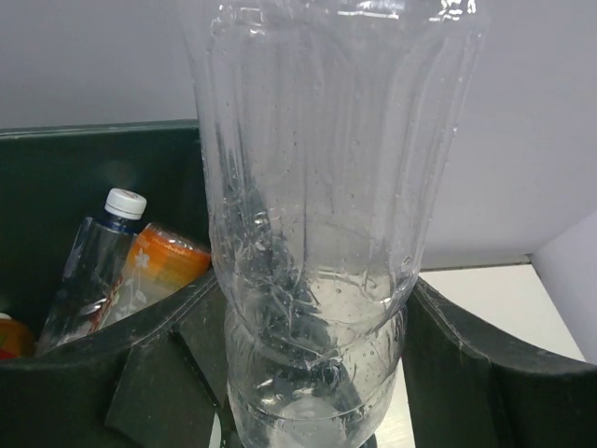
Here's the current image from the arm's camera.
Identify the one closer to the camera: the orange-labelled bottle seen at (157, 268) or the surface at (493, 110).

orange-labelled bottle seen at (157, 268)

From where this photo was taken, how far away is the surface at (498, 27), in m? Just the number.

0.41

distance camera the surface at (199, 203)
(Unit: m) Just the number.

0.41

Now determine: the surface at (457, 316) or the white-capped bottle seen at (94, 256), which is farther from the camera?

white-capped bottle seen at (94, 256)

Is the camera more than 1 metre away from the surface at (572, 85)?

No

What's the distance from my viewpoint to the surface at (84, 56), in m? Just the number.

0.35

